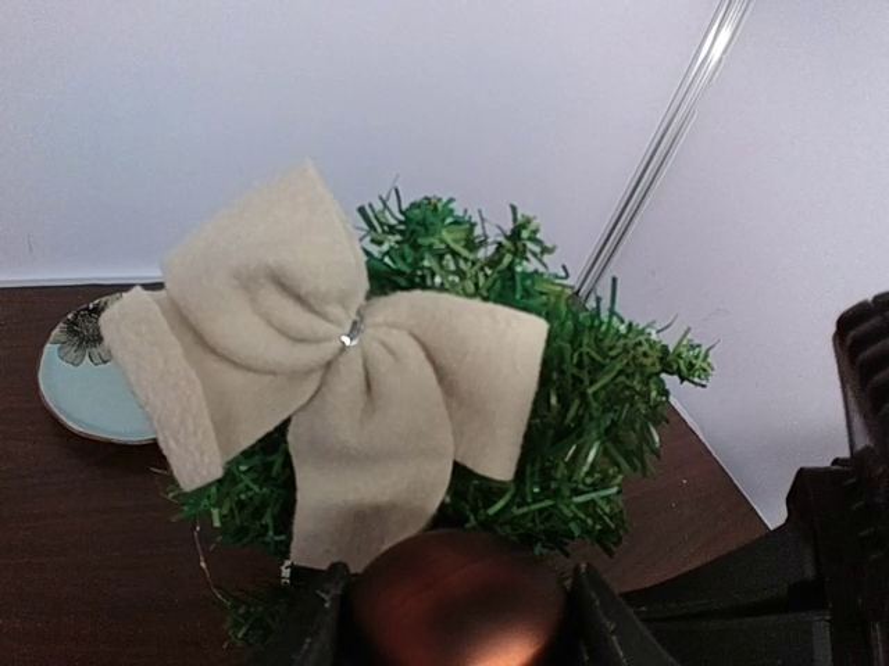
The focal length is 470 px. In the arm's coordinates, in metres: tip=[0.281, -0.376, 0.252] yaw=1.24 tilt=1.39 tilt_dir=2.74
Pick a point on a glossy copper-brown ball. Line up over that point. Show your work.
Glossy copper-brown ball: pixel (452, 597)
Going straight down, the gripper lands at: (461, 589)
Error right in the image ≈ -0.010 m
Error up in the image ≈ -0.012 m
Image right, in the arm's axes = (cos(yaw), sin(yaw)) = (cos(1.24), sin(1.24)) = (0.325, 0.946)
Image up, in the arm's axes = (-sin(yaw), cos(yaw)) = (-0.946, 0.325)
Move = error right · image right + error up · image up = -0.010 · (0.325, 0.946) + (-0.012) · (-0.946, 0.325) = (0.008, -0.013) m
Target = tip + move = (0.281, -0.376) + (0.008, -0.013) = (0.289, -0.389) m
Distance to move = √(0.008² + (-0.013)²) = 0.015 m
Lined up before the move (within 0.02 m)? 0.015 < 0.02, so yes
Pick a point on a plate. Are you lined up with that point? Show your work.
Plate: pixel (85, 389)
Going straight down, the gripper lands at: (461, 589)
Error right in the image ≈ -0.265 m
Error up in the image ≈ 0.192 m
Image right, in the arm's axes = (cos(yaw), sin(yaw)) = (cos(1.24), sin(1.24)) = (0.325, 0.946)
Image up, in the arm's axes = (-sin(yaw), cos(yaw)) = (-0.946, 0.325)
Move = error right · image right + error up · image up = -0.265 · (0.325, 0.946) + 0.192 · (-0.946, 0.325) = (-0.268, -0.188) m
Target = tip + move = (0.281, -0.376) + (-0.268, -0.188) = (0.013, -0.564) m
Distance to move = √((-0.268)² + (-0.188)²) = 0.327 m
Lined up (within 0.02 m)? 0.327 ≥ 0.02, so no
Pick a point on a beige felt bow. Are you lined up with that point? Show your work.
Beige felt bow: pixel (403, 385)
Going straight down, the gripper lands at: (461, 589)
Error right in the image ≈ -0.022 m
Error up in the image ≈ 0.038 m
Image right, in the arm's axes = (cos(yaw), sin(yaw)) = (cos(1.24), sin(1.24)) = (0.325, 0.946)
Image up, in the arm's axes = (-sin(yaw), cos(yaw)) = (-0.946, 0.325)
Move = error right · image right + error up · image up = -0.022 · (0.325, 0.946) + 0.038 · (-0.946, 0.325) = (-0.043, -0.008) m
Target = tip + move = (0.281, -0.376) + (-0.043, -0.008) = (0.238, -0.384) m
Distance to move = √((-0.043)² + (-0.008)²) = 0.044 m
Lined up (within 0.02 m)? 0.044 ≥ 0.02, so no
